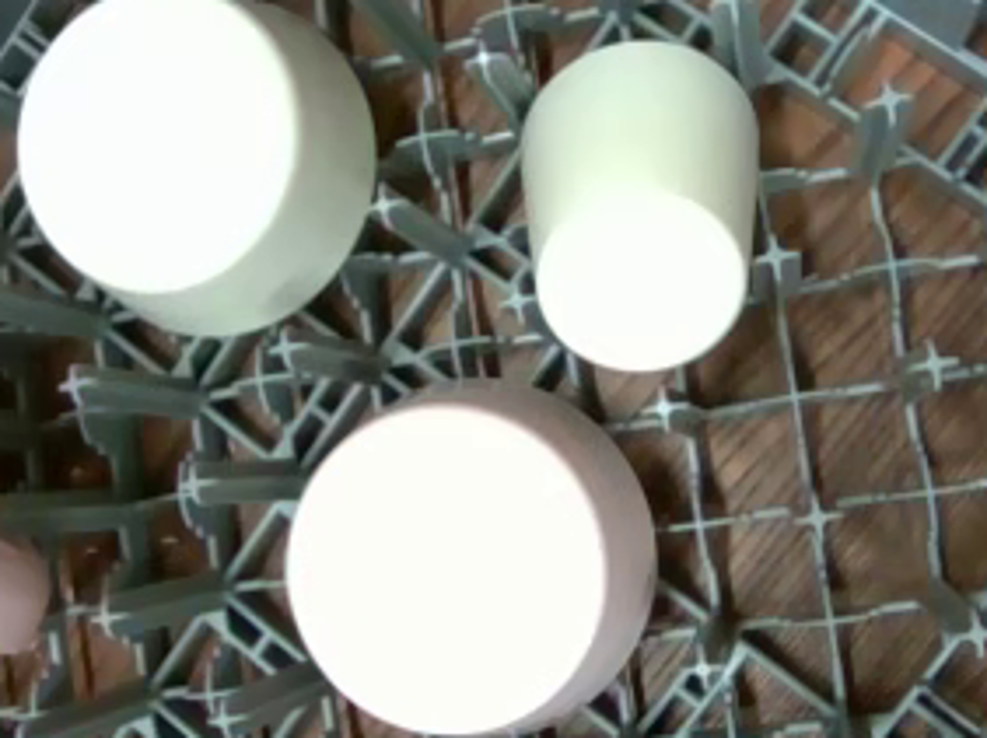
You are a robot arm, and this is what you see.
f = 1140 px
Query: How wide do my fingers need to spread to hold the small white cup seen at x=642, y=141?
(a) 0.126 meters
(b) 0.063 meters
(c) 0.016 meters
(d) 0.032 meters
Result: b
